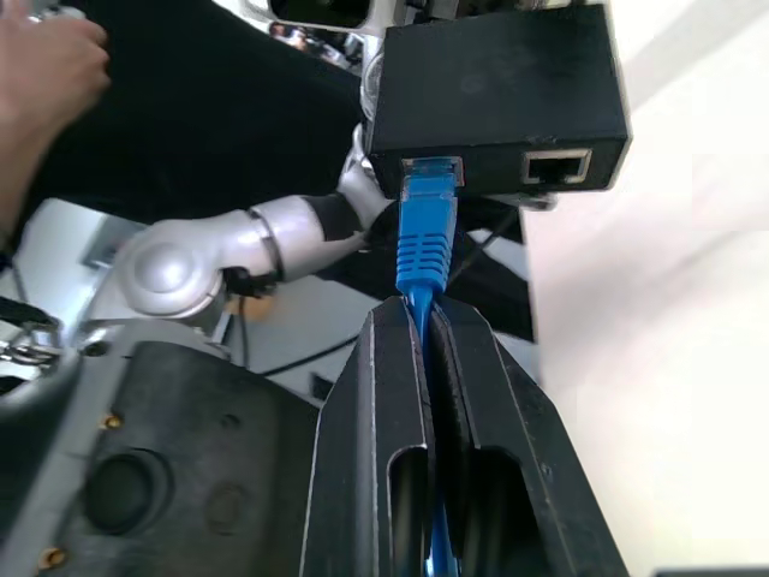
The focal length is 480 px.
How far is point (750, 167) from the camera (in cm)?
27.5
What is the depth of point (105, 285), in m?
0.320
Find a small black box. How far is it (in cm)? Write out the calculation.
Location: (511, 93)
Endpoints: (376, 114), (622, 95)
Size in pixels = √((622 − 376)² + (114 − 95)²) = 247 px
Actual size ≈ 5.8 cm
Depth = focal length × actual size / size in pixels = 480 × 5.8 / 247 = 11.3 cm
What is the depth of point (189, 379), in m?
0.274
